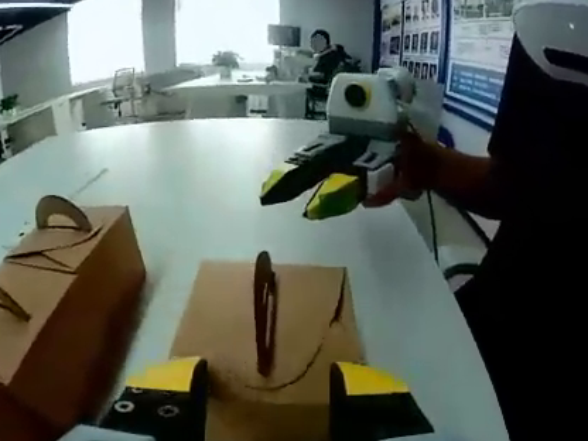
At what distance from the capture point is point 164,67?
3705mm

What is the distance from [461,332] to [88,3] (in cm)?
561.0

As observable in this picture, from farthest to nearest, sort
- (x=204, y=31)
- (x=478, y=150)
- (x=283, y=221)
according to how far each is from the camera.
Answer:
(x=204, y=31), (x=478, y=150), (x=283, y=221)

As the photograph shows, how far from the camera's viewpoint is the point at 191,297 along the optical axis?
161 mm

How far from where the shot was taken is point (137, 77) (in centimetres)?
362.9

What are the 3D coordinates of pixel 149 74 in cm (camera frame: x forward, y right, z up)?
(370.0, -210.4, 222.4)

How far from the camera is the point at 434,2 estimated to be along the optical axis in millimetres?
1751

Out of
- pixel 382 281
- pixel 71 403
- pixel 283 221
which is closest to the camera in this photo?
pixel 71 403

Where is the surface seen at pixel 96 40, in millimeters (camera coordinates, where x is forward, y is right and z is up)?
(3310, -3007, 2919)

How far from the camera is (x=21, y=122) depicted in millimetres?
2497

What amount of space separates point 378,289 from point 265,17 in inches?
170.27

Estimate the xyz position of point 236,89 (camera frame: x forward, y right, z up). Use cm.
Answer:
(230.6, -45.8, 110.1)

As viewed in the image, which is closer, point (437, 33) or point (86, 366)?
point (86, 366)

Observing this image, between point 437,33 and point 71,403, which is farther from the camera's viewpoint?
point 437,33

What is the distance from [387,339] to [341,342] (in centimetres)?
12.3

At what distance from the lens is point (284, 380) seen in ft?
0.39

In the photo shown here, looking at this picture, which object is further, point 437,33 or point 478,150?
point 437,33

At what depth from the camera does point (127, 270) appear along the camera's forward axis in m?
0.24

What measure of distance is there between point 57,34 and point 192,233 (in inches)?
220.58

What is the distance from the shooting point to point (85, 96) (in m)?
3.40

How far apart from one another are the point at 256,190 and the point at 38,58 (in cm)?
580.2

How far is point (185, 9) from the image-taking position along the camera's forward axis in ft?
10.85

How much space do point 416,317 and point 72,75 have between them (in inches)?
219.05
